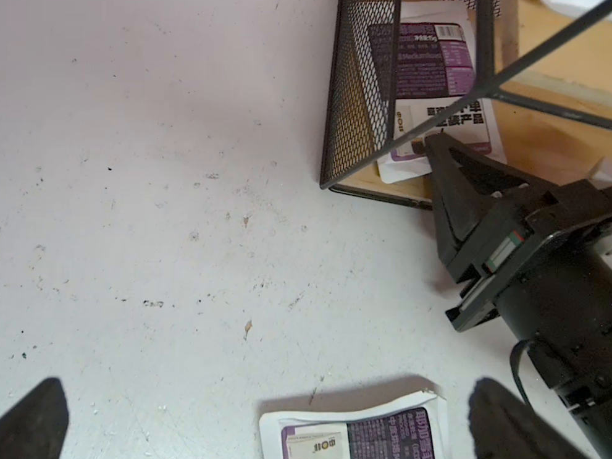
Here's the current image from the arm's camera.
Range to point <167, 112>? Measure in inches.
Looks like 10.3 in.

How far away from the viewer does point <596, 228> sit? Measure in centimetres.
That's 22.5 cm.

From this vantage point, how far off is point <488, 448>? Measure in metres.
The depth is 0.099 m.

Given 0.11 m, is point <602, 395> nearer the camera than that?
no

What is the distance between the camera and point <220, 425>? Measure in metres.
Somewhere near 0.258 m.

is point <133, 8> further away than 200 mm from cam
yes

